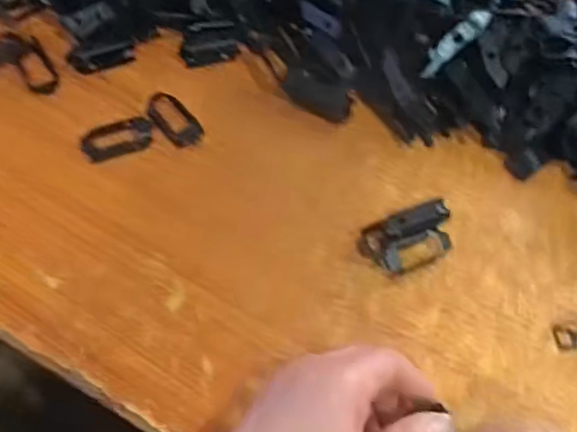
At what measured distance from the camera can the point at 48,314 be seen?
372mm

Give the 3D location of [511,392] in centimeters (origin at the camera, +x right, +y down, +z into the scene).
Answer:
(13.7, 10.8, 37.4)

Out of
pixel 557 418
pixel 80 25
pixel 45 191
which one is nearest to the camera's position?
pixel 557 418

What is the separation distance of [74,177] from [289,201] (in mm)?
148

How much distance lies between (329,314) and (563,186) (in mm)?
204

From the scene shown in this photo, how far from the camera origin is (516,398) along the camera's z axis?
1.222ft

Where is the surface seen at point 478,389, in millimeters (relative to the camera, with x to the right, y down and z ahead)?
(117, 107, 373)

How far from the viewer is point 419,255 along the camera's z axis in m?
0.405

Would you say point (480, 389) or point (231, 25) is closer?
point (480, 389)

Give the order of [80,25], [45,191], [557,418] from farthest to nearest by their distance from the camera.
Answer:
[80,25] > [45,191] > [557,418]

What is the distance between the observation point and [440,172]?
0.444 meters

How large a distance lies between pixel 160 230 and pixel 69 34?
17.6 cm

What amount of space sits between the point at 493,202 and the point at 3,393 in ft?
1.307

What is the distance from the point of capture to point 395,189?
43.5 cm

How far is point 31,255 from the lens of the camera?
39.0 cm

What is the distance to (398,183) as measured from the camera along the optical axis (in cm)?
43.7

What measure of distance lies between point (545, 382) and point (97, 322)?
0.279 m

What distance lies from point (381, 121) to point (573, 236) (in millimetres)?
159

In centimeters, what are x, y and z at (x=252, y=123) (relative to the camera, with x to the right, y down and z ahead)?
(-2.7, -6.9, 45.3)

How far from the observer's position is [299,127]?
45.6cm

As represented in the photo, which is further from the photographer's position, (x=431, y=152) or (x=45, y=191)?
(x=431, y=152)

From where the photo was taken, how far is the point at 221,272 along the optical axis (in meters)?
0.397

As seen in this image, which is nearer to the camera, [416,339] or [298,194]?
[416,339]
